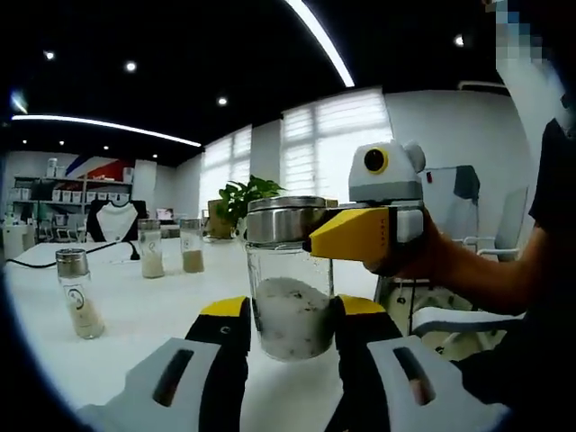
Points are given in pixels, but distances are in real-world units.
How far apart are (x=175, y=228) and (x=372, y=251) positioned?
3.20 m

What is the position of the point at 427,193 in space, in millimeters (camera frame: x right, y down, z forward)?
(1437, -219, 1677)

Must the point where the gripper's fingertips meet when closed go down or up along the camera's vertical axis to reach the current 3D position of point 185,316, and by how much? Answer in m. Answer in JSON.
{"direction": "down", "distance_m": 0.075}

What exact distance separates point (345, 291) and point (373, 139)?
2.37m

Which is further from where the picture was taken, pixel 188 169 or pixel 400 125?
pixel 188 169

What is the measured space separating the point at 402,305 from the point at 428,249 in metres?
1.62

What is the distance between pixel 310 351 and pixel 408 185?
14.9 centimetres

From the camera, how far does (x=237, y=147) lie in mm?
3409

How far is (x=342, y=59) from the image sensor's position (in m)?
1.49

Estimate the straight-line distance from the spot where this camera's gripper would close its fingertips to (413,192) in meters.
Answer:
0.13

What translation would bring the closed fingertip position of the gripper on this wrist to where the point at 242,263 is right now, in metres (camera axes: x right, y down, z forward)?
(-0.138, 0.084, 0.369)

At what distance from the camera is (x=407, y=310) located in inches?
48.27

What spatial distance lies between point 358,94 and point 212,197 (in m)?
3.33

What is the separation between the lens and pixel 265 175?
9.668 ft

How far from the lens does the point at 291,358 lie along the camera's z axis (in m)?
0.08

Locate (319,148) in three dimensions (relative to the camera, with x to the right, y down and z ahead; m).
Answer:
(0.363, -0.929, 2.534)

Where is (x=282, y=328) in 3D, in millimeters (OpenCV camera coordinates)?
(-6, 55, 79)

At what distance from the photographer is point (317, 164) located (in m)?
2.55

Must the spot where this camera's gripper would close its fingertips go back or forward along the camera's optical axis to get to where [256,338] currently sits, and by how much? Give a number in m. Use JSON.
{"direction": "forward", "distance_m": 0.031}

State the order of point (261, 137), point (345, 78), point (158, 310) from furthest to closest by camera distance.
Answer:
point (261, 137), point (345, 78), point (158, 310)

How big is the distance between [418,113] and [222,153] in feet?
11.76

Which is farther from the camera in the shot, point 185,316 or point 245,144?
point 245,144

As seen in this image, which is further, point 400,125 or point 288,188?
point 288,188

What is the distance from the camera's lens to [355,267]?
1.367 ft

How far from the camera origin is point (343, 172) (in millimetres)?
2369

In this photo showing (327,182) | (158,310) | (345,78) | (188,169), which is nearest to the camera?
(158,310)

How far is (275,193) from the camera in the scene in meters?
1.00
